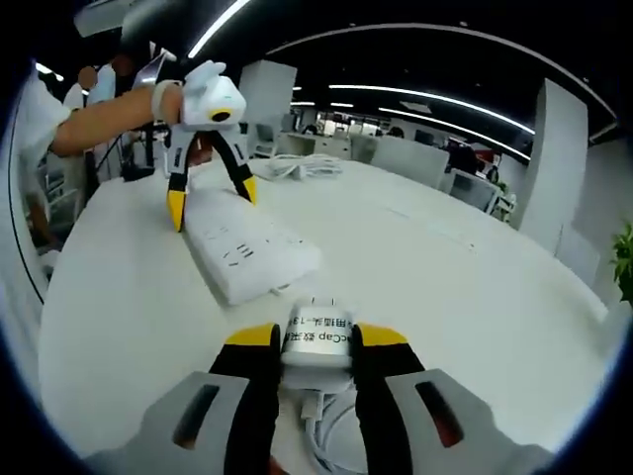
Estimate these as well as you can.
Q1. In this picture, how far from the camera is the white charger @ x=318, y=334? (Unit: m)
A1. 0.092

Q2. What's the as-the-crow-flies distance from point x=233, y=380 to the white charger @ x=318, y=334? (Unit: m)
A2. 0.047

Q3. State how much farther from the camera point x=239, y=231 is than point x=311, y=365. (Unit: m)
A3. 0.105

